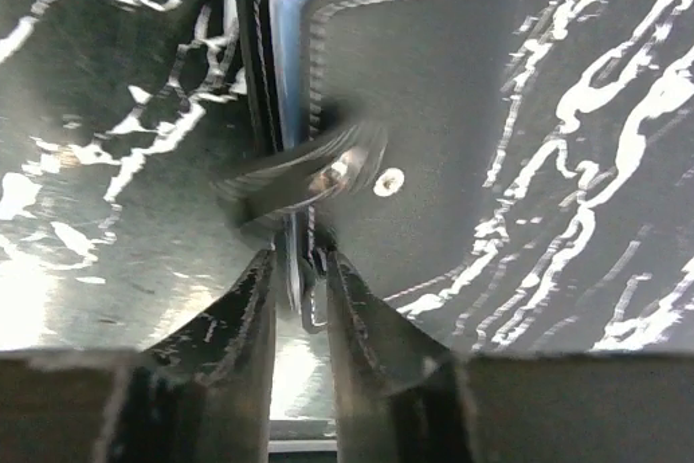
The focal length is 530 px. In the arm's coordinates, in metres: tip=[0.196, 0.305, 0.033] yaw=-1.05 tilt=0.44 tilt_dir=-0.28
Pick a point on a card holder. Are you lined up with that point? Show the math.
Card holder: pixel (377, 50)
Where the gripper would land: (303, 268)
Error right in the picture ≈ 0.014 m
Error up in the picture ≈ 0.064 m
Picture right, in the arm's axes = (cos(yaw), sin(yaw)) = (cos(-1.05), sin(-1.05)) = (0.498, -0.867)
Picture up, in the arm's axes = (-sin(yaw), cos(yaw)) = (0.867, 0.498)
Move = error right × picture right + error up × picture up = 0.014 × (0.498, -0.867) + 0.064 × (0.867, 0.498) = (0.062, 0.020) m
Target = tip + move = (0.196, 0.305) + (0.062, 0.020) = (0.258, 0.325) m
Length of the move = √(0.062² + 0.020²) = 0.065 m
Lined up (within 0.02 m)? 0.065 ≥ 0.02, so no
